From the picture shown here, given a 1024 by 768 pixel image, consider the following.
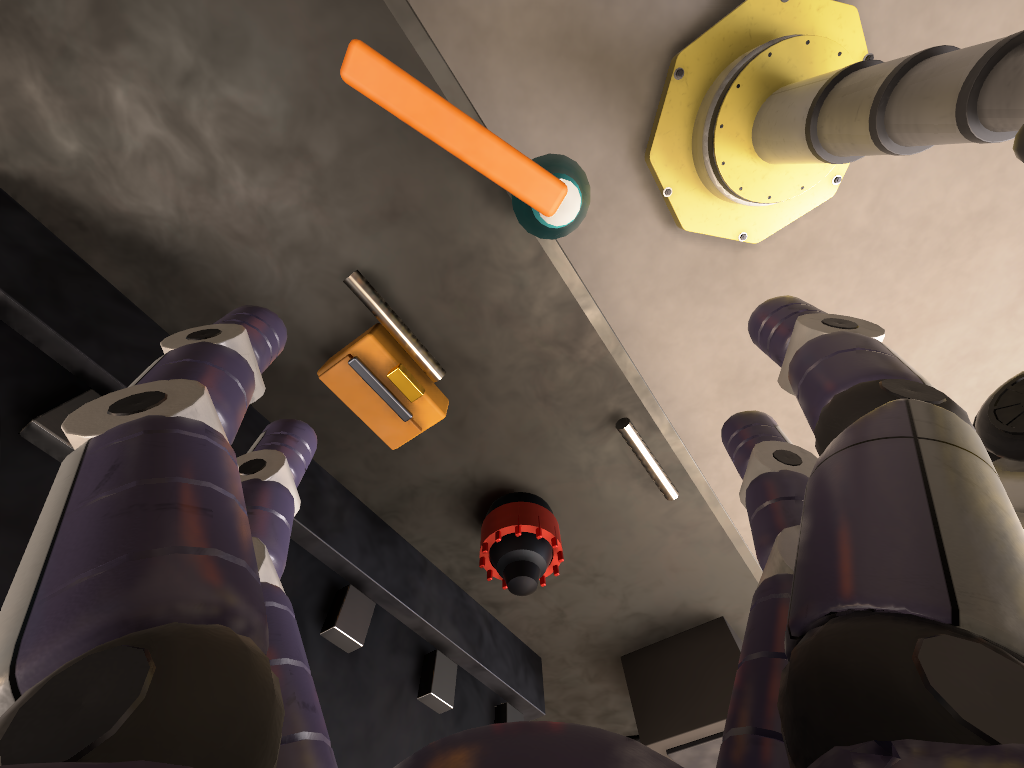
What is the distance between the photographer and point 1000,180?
4.026 feet

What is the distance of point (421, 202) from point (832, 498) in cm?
46.5

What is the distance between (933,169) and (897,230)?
0.17 meters

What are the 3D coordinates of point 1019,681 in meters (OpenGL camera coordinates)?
(0.054, -0.032, -0.044)

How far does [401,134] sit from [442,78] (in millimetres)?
65

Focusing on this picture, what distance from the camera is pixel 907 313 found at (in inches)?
55.51

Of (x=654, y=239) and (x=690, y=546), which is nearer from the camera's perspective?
(x=690, y=546)

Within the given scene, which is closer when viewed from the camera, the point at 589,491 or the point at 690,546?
the point at 589,491

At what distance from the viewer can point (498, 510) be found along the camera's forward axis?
2.000ft

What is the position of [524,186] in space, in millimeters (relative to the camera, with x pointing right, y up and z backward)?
(10, 152, -320)

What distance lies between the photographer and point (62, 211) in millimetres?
454

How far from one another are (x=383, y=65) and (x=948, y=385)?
212.5 centimetres

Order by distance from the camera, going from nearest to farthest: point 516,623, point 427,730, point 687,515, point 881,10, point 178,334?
point 178,334 < point 427,730 < point 687,515 < point 516,623 < point 881,10

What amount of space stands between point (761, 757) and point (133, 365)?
60.8cm

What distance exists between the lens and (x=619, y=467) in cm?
62.4

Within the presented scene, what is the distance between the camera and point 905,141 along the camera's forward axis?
0.69 m

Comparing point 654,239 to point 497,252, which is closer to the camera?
point 497,252

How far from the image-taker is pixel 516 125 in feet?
3.77

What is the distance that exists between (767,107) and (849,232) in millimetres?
576

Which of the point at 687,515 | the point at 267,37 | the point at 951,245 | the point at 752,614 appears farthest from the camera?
the point at 951,245

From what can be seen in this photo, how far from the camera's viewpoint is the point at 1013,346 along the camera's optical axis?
147.1 centimetres

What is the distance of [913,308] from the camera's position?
140.2 cm

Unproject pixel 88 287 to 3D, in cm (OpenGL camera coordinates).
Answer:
(-47.2, 10.8, -46.4)
